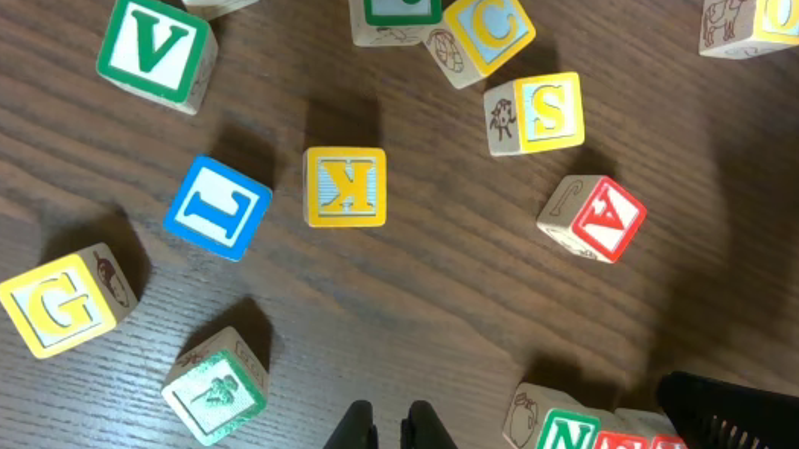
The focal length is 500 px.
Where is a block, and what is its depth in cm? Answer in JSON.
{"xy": [69, 300], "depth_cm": 17.2}
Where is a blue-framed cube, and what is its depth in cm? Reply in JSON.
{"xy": [221, 203], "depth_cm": 17.9}
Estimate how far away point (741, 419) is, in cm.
20.7
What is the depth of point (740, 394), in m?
0.22
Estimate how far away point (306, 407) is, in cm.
22.9
